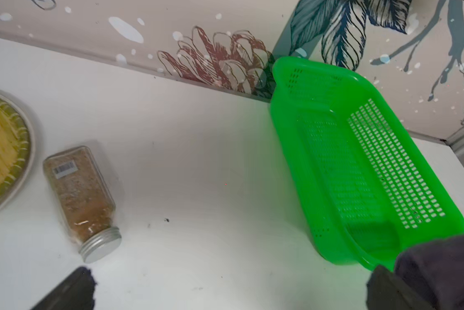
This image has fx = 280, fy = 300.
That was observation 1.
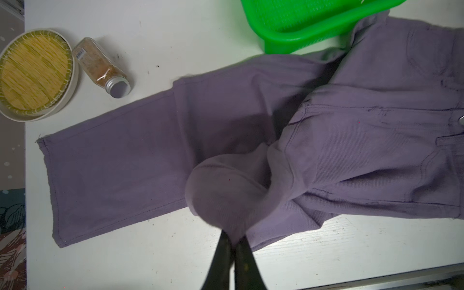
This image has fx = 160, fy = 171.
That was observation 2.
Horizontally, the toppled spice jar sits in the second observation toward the left.
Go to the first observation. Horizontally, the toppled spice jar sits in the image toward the left.
